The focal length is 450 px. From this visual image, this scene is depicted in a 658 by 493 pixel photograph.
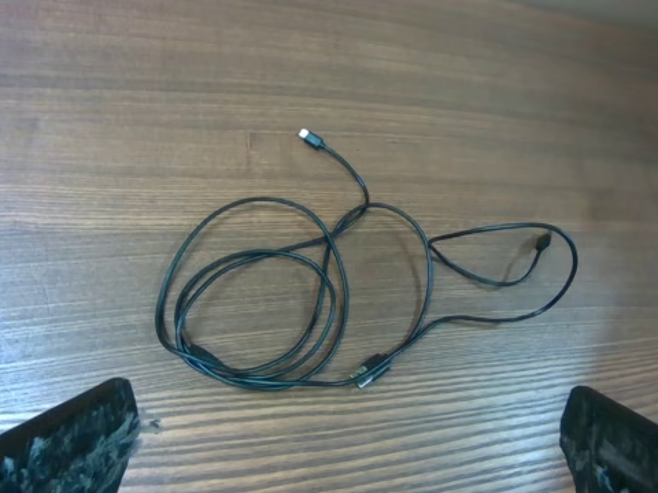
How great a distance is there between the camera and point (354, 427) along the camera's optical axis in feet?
1.003

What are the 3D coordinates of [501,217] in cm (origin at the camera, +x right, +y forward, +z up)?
(17.0, 42.8, 2.9)

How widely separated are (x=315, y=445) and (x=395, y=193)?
22.5 cm

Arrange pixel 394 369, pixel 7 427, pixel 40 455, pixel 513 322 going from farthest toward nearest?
pixel 513 322, pixel 394 369, pixel 7 427, pixel 40 455

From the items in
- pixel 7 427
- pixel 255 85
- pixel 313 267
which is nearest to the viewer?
pixel 7 427

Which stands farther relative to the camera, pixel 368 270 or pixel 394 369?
pixel 368 270

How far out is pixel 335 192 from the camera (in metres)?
0.393

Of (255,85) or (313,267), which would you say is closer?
(313,267)

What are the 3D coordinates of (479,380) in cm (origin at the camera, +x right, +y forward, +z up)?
(11.9, 34.3, -10.6)

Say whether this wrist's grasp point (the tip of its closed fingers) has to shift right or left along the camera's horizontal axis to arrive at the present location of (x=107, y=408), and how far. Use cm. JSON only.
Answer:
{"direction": "left", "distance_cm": 4.7}

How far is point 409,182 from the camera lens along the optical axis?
1.375 feet

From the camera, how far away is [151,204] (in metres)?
0.346

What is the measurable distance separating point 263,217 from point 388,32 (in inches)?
11.78

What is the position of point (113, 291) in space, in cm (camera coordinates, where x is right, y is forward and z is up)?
(-14.6, 31.0, -3.0)

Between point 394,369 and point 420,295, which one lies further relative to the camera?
point 420,295

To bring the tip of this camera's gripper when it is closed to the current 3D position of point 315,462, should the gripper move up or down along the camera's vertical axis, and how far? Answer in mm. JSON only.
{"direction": "down", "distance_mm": 107}

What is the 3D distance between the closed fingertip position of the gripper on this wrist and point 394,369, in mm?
248

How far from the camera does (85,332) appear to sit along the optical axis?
294mm

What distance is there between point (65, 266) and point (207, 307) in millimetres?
98

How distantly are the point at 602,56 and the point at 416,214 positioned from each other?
455mm

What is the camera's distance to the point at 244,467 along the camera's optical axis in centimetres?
28.0

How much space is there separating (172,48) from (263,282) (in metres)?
0.249

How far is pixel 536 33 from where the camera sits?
0.600m

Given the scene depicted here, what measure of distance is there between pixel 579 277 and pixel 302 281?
0.274 metres

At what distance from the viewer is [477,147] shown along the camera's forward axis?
465 mm

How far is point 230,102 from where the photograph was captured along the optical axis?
1.350ft

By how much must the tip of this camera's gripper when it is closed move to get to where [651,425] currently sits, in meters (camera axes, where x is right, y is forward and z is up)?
(0.049, -0.025, 0.004)
